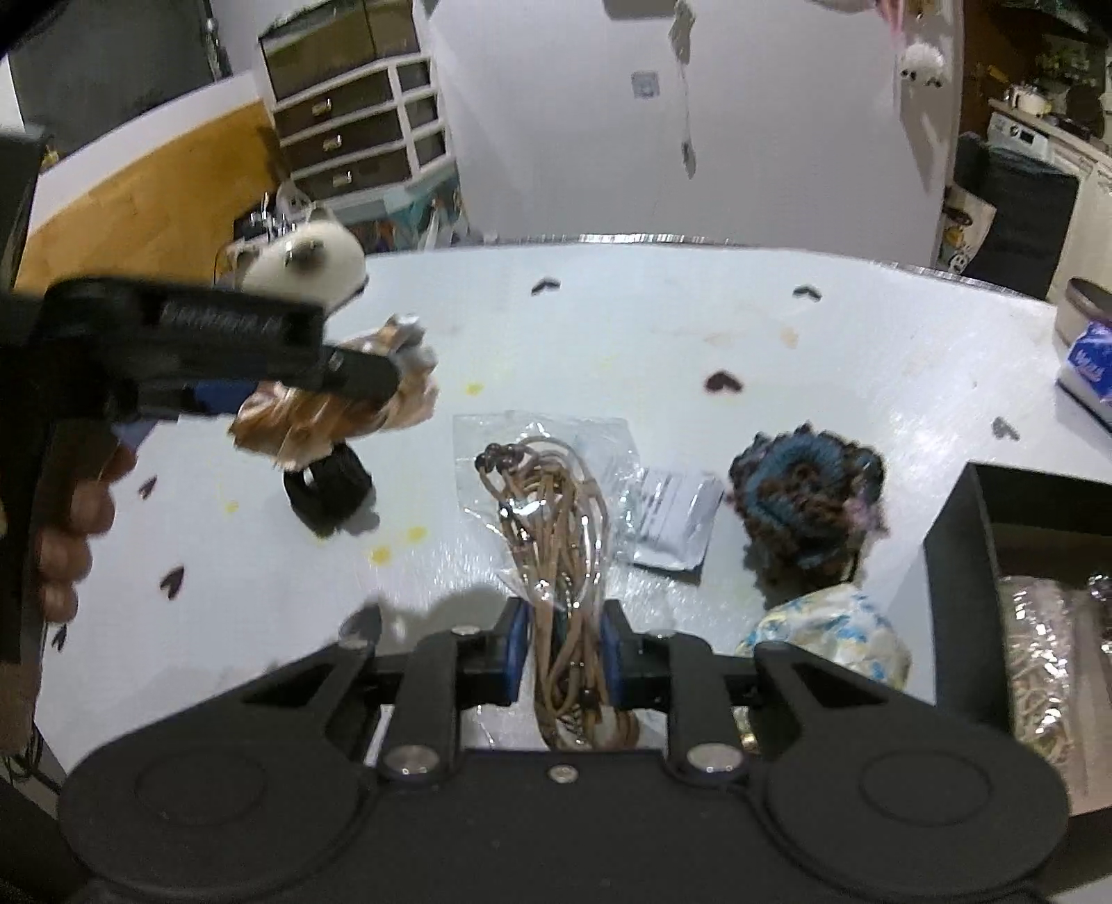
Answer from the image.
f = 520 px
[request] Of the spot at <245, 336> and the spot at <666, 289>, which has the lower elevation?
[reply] spot at <666, 289>
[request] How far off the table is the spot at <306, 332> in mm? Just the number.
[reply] 189
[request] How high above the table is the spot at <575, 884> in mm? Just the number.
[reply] 190
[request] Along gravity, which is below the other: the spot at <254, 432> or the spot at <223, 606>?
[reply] spot at <223, 606>
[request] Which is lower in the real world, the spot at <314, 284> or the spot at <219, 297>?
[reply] spot at <314, 284>
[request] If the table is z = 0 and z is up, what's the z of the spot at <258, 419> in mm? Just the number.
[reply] 139
